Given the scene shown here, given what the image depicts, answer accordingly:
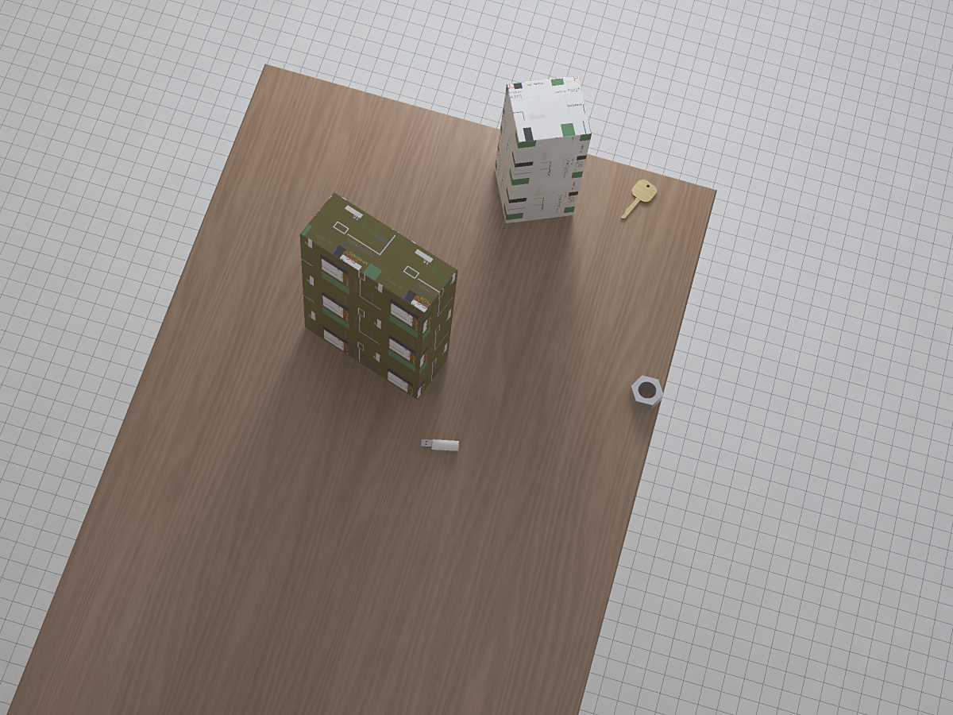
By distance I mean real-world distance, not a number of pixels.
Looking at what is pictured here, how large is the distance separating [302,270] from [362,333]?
98 millimetres

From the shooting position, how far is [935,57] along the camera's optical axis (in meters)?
3.090

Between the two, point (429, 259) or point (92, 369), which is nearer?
point (429, 259)

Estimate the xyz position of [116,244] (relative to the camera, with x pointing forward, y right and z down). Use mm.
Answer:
(2854, -559, -176)

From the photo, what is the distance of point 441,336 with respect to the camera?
1956 mm

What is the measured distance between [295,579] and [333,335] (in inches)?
10.81

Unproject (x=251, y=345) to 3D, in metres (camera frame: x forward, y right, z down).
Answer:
(2.047, -0.251, -0.013)

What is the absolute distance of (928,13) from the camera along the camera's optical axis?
3.126 meters

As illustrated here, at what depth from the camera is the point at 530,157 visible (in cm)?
199.6

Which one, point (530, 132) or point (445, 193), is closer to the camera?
point (530, 132)

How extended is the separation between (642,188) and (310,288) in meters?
0.439

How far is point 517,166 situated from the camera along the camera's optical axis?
2.009 m

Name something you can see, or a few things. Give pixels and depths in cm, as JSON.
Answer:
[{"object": "key", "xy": [641, 195], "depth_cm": 215.2}]

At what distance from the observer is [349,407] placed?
2.024 meters

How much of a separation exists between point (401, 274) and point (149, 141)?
3.952 ft

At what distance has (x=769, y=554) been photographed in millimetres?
2715

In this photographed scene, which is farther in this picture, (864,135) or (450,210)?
(864,135)

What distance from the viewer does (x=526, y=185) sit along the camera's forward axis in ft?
6.733
